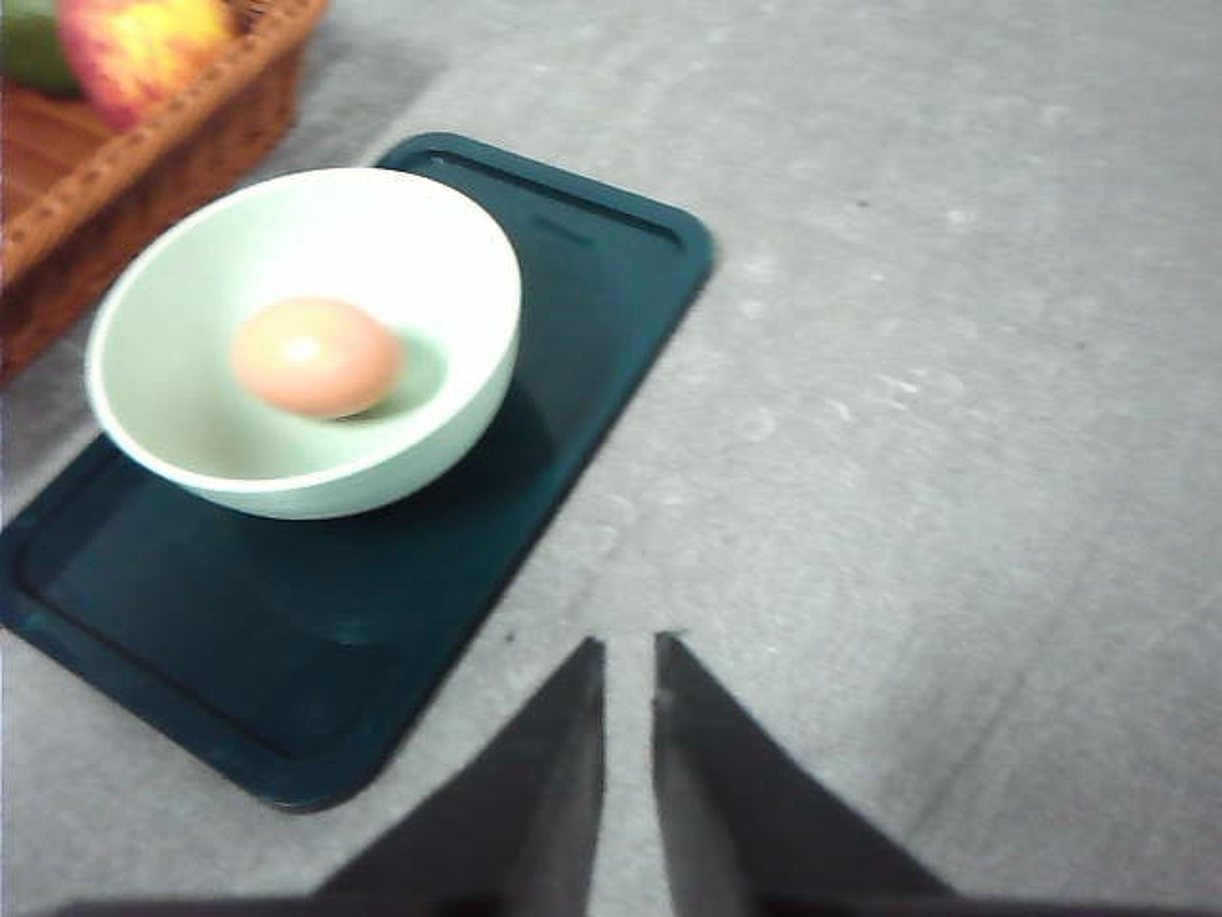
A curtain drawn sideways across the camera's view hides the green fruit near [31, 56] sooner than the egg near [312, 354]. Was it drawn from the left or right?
Left.
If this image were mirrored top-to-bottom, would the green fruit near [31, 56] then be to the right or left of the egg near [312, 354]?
Left.
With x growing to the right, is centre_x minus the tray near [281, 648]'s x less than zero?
No.
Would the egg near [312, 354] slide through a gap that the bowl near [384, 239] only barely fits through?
Yes.
